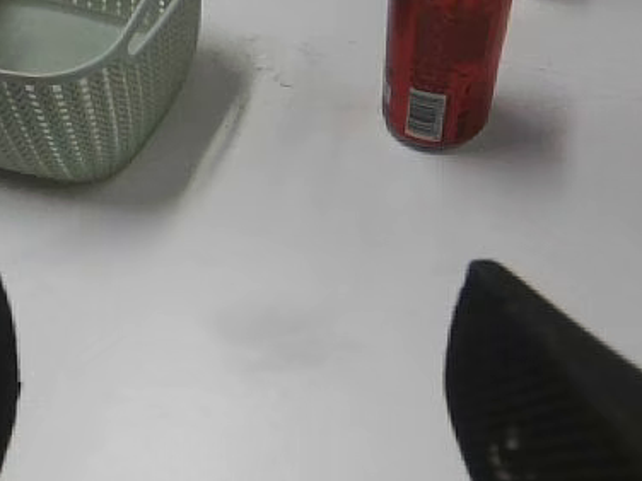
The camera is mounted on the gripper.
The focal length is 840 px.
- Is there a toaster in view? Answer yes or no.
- no
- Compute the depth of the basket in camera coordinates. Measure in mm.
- 495 mm
